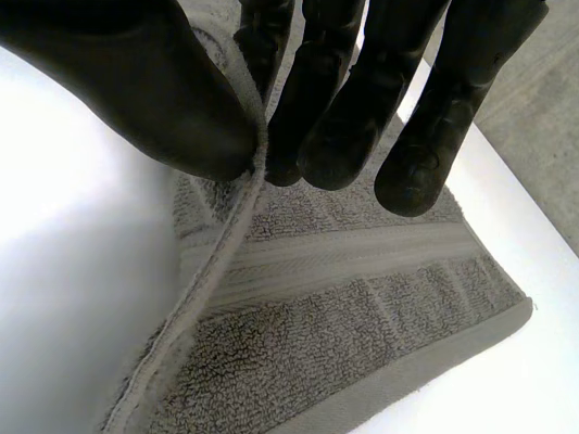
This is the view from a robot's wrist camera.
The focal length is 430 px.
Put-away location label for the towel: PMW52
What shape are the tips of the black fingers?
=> Rounded and blunt
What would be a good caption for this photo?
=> A black robotic hand grips the edge of a grey towel on a white surface.
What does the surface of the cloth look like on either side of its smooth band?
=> It has a nubby, looped terry texture.
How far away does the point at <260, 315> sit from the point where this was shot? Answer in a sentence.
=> The point at <260, 315> is at a depth of 20.7 cm.
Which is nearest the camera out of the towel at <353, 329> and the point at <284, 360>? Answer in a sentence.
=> Between the towel at <353, 329> and the point at <284, 360>, the one more in the foreground is the point at <284, 360>.
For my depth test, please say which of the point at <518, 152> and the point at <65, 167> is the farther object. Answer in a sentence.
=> Of the point at <518, 152> and the point at <65, 167>, the more distant from the viewpoint is the point at <518, 152>.
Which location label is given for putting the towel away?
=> The towel should go to the location labelled PMW52.
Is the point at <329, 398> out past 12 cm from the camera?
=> Yes
